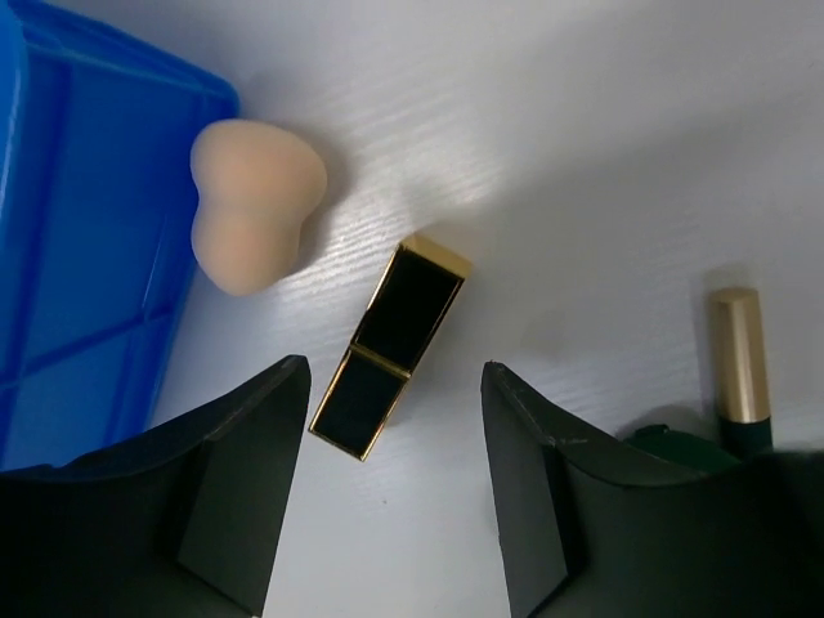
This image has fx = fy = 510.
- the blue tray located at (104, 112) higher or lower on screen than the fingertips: higher
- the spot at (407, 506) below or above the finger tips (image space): below
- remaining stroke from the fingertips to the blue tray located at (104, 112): 2.7cm
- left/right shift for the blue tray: 6.5cm to the left
